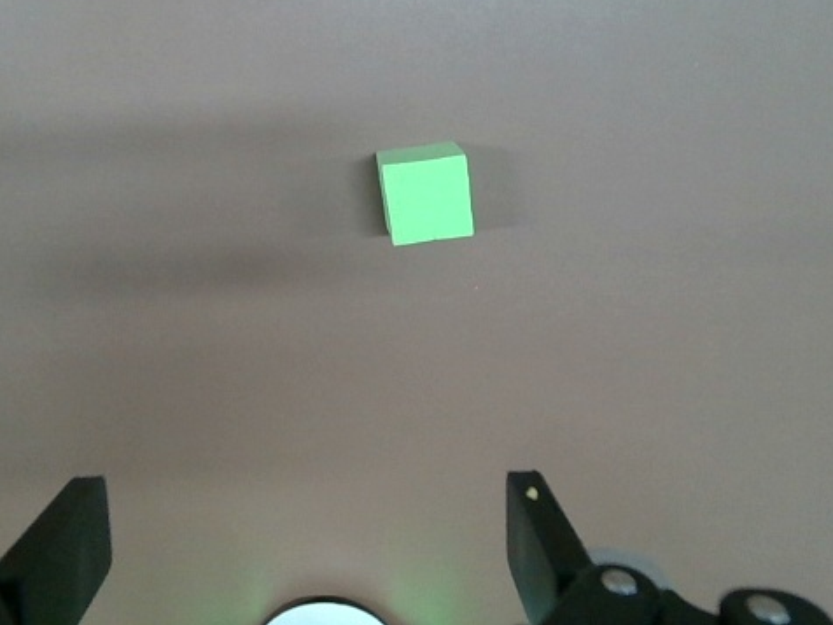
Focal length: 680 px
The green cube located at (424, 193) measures six centimetres across.
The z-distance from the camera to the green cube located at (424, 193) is forty-eight centimetres.
